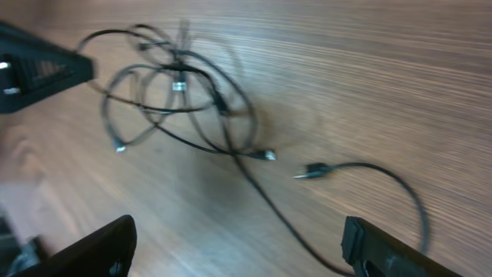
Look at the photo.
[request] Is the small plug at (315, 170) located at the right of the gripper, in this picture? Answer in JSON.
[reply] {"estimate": true}
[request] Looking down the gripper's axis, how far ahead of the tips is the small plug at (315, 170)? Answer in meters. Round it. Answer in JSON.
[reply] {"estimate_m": 0.14}
